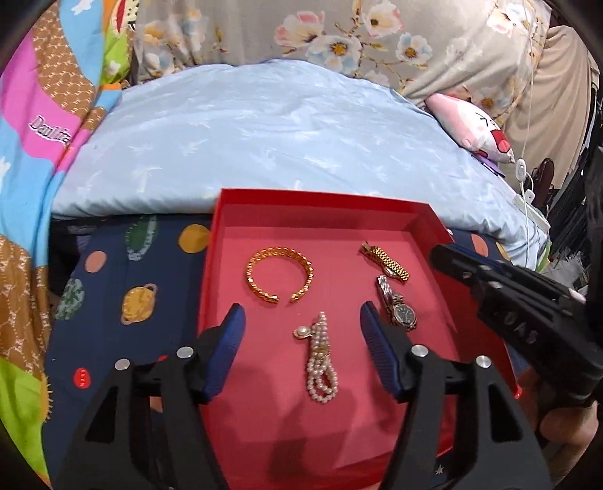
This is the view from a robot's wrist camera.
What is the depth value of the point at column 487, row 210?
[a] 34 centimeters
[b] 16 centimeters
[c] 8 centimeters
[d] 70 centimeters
a
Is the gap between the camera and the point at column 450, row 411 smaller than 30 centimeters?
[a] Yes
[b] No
a
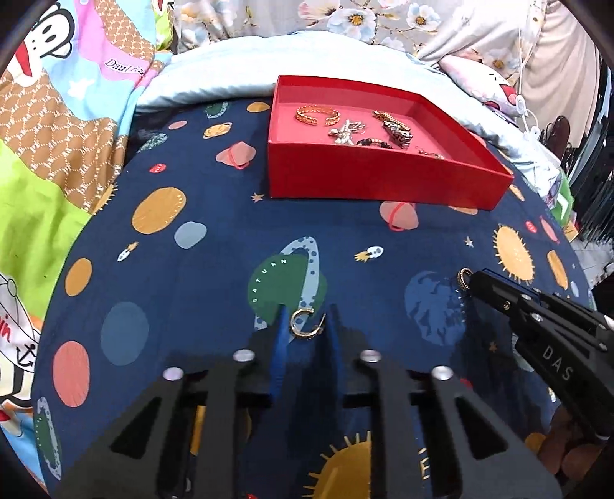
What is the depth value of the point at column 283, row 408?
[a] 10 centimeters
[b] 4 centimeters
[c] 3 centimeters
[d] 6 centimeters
a
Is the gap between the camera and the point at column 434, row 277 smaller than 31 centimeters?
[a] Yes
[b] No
a
